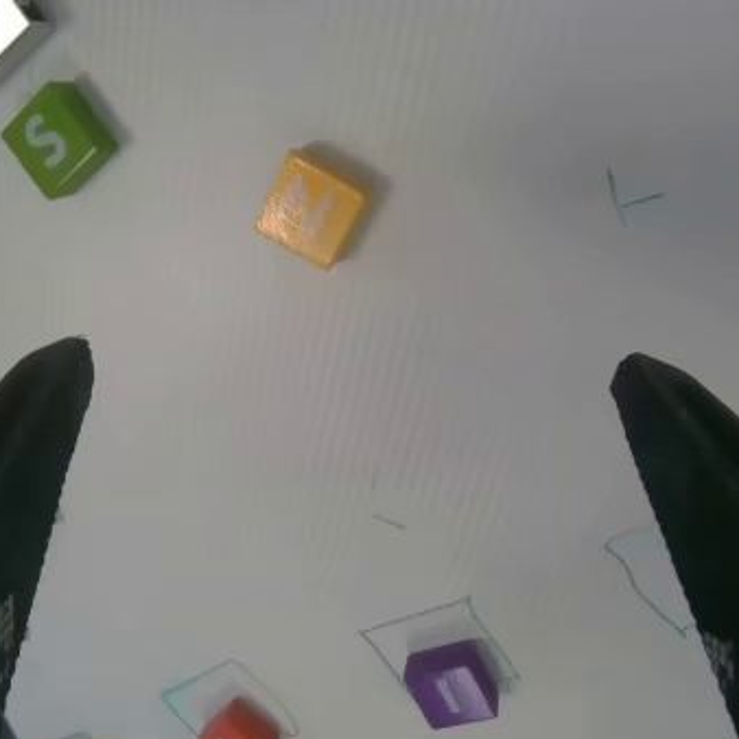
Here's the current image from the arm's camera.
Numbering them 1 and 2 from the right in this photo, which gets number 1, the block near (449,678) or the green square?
the block

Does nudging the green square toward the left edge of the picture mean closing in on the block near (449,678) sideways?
no

